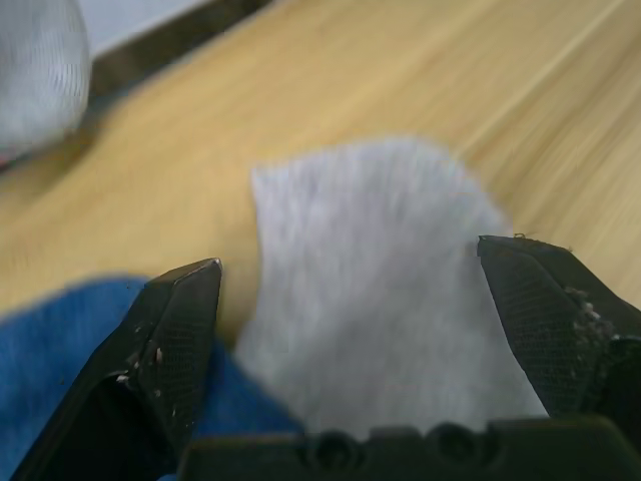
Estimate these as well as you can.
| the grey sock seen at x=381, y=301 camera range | 10.8 cm |
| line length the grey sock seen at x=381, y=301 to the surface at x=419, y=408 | 2.8 cm |
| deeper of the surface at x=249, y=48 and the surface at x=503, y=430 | the surface at x=249, y=48 |
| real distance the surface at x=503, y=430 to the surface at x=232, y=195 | 10.4 cm |
